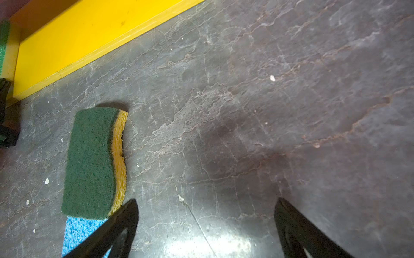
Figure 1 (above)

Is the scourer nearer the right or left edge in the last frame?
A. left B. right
A

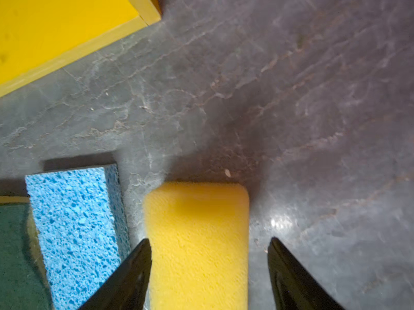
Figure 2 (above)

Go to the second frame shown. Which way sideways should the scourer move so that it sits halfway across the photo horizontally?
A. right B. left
A

